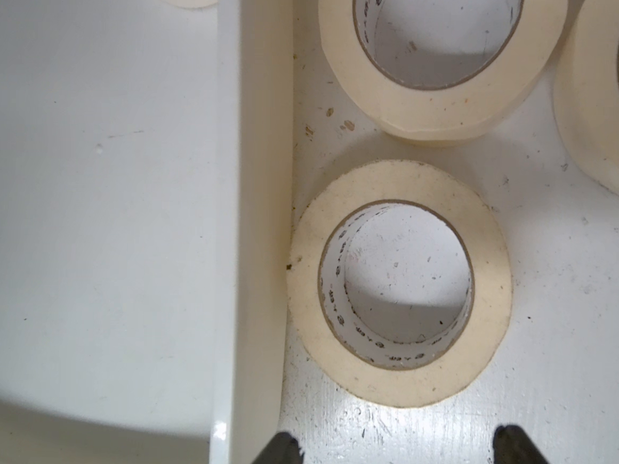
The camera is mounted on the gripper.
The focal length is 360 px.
**Question:** If I drew a straight line from point (491, 60) to the roll @ (491, 291), how long would it be?
1) 4.0 centimetres
2) 10.0 centimetres
3) 6.3 centimetres
**Answer:** 2)

**Question:** Let me know the depth of the roll @ (491, 291).
1) 59.1 centimetres
2) 30.3 centimetres
3) 15.6 centimetres
**Answer:** 3)

**Question:** Is the distance from the camera to point (491, 60) greater than the distance to point (490, 7)?
1) No
2) Yes
**Answer:** 1)

